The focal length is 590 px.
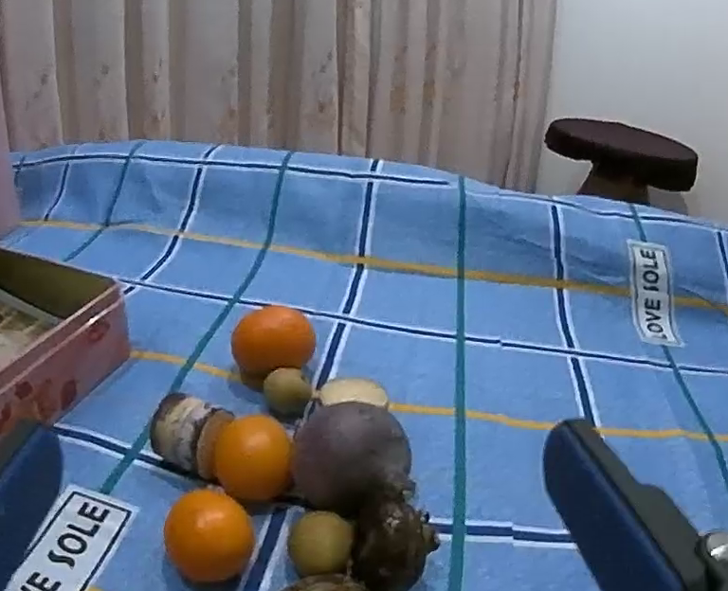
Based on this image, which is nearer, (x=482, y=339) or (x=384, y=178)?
(x=482, y=339)

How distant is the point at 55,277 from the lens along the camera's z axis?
0.332 meters

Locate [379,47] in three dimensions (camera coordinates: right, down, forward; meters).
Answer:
(0.059, -0.743, 1.637)

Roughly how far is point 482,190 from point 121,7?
0.940 meters

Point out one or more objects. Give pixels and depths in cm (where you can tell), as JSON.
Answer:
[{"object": "stool", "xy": [621, 157], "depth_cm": 188.1}, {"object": "big purple round fruit", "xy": [351, 457], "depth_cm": 21.8}, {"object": "pink tin box", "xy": [14, 408]}]

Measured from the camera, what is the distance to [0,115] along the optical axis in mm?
440

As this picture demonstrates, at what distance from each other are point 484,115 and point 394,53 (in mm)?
604

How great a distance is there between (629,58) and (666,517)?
2.663 m

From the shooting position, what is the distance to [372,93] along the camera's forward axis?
167.1cm

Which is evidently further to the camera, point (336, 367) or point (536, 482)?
point (336, 367)

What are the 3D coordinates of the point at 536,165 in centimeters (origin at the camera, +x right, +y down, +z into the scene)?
(82.2, -59.8, 259.5)

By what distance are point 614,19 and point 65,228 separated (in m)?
2.504

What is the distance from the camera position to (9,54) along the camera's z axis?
0.896 metres

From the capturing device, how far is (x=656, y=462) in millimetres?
270

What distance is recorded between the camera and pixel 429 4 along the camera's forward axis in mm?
1766

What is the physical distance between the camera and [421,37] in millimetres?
1749

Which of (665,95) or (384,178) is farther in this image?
(665,95)

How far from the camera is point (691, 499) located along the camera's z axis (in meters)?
0.245
